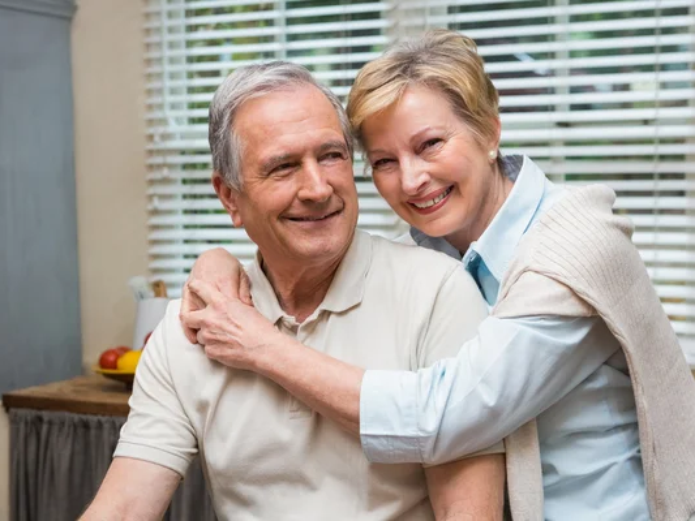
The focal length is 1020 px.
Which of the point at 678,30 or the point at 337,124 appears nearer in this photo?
the point at 337,124

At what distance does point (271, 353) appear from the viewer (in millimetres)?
1582

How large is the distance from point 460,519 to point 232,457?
412 mm

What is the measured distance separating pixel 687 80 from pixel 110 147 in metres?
2.00

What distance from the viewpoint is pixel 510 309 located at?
1513mm

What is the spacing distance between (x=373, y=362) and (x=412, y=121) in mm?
419

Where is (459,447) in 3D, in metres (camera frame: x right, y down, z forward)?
(0.17, 0.28, 1.51)

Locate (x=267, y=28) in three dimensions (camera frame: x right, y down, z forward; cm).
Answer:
(-27, -79, 345)

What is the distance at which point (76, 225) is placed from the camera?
3.72 metres

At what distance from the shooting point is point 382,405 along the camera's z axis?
1.51 metres

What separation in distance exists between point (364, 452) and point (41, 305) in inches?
88.3

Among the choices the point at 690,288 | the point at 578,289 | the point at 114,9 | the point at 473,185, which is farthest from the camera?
the point at 114,9

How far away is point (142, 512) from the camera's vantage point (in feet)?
5.51

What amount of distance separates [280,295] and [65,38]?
2229 mm

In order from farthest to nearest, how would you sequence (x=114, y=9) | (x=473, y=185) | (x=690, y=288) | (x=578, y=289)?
(x=114, y=9)
(x=690, y=288)
(x=473, y=185)
(x=578, y=289)

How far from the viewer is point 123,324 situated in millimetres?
3701

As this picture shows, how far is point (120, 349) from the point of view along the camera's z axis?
3.28 metres

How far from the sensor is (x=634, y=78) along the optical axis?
2984 millimetres

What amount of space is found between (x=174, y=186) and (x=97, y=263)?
0.41 meters

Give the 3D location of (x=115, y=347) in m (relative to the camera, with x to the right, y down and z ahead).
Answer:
(-0.84, 0.31, 3.69)

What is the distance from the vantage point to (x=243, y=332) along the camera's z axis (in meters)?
1.63

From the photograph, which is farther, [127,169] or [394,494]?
[127,169]
